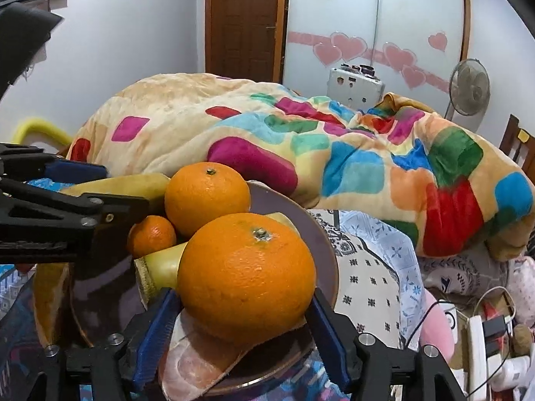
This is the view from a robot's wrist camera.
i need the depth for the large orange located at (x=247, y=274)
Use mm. 86 mm
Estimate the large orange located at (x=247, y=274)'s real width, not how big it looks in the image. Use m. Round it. 0.06 m
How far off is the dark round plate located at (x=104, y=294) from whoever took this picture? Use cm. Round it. 14 cm
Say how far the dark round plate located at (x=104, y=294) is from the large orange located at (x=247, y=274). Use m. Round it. 0.12 m
